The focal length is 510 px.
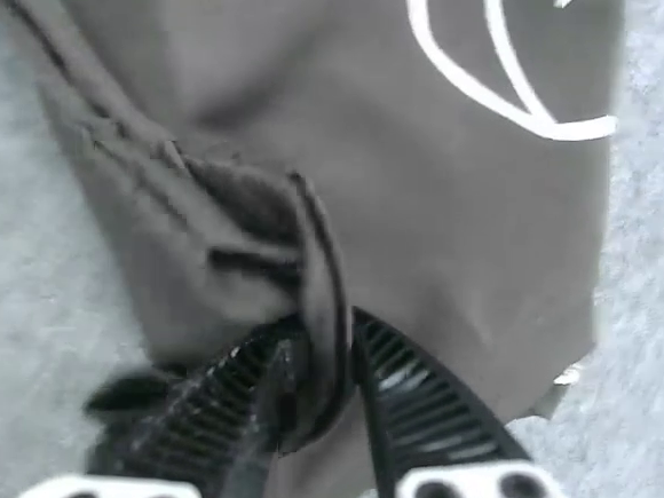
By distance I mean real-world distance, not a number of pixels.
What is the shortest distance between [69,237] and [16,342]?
0.110 ft

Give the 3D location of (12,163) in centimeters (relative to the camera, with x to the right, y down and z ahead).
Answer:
(-7.6, -2.0, 12.4)

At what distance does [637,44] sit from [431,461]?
0.477 ft

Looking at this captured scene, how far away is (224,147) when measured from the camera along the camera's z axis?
13.1 centimetres

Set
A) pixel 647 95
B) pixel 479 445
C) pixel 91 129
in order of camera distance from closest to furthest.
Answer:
pixel 479 445 → pixel 91 129 → pixel 647 95

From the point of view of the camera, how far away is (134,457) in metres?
0.082

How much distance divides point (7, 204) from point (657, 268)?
0.217 m

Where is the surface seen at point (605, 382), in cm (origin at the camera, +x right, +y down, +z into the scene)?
(11.5, 5.6, 21.5)

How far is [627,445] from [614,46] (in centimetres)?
18.0

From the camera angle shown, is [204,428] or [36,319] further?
[36,319]

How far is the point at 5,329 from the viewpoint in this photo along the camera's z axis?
5.44 inches

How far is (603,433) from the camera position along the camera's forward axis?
228 millimetres

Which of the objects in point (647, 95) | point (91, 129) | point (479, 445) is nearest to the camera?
point (479, 445)

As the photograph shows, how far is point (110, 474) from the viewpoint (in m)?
0.078

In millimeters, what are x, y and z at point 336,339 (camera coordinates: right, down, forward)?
(1, 22, 123)

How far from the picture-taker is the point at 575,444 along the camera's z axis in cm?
22.6

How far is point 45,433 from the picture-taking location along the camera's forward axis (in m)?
0.152

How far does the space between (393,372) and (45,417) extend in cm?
10.8

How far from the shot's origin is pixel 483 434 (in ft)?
0.285

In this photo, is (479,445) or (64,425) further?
(64,425)

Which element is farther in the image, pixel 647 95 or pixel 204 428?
pixel 647 95

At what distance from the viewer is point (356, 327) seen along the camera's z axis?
0.120 metres
